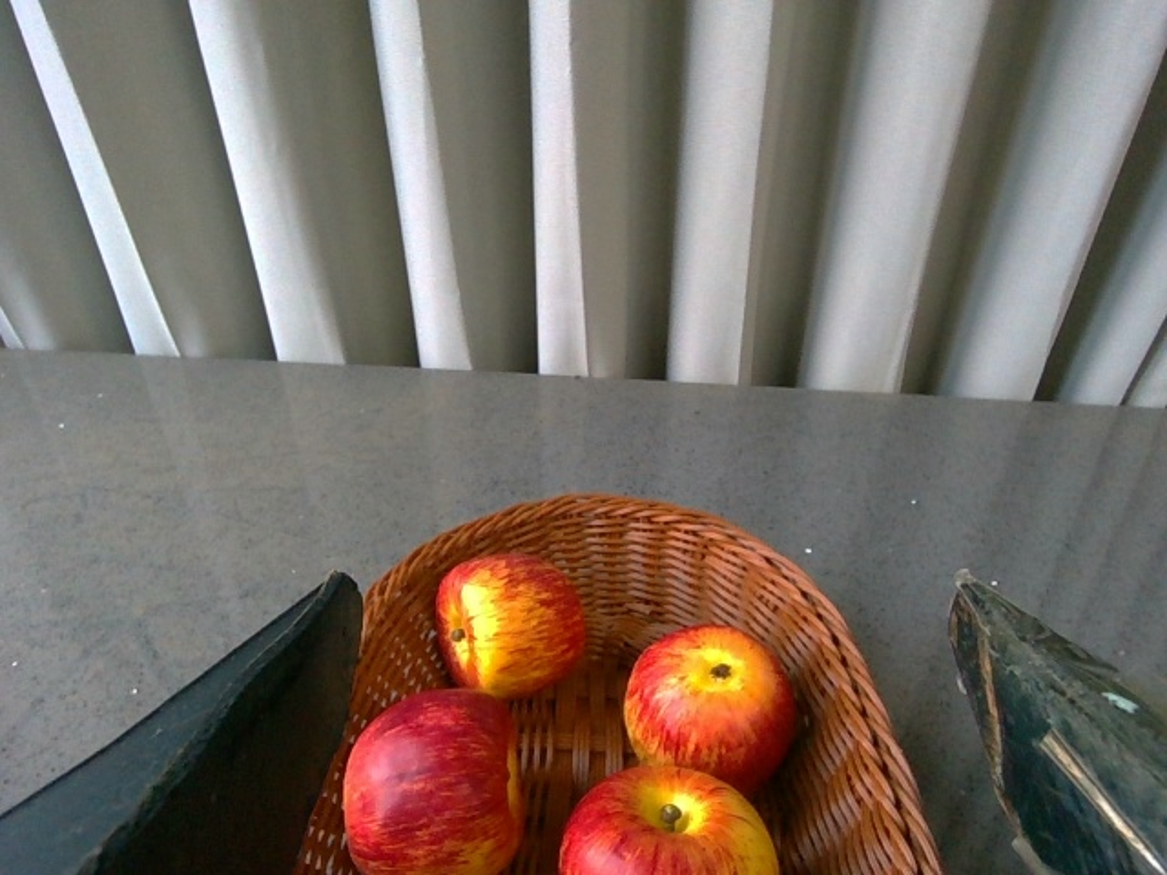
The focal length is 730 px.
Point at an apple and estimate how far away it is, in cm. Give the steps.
Location: (434, 802)
Edge pixels: (343, 782), (518, 782)
Span in pixels = 518 - 343 = 175 px
Actual span ≈ 6.1 cm
Depth = focal length * actual span / span in pixels = 730 * 6.1 / 175 = 25.4 cm
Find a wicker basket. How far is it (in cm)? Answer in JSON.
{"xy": [653, 566], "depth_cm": 39.8}
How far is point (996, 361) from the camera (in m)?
0.645
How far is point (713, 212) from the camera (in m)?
0.593
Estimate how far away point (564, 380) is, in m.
0.689
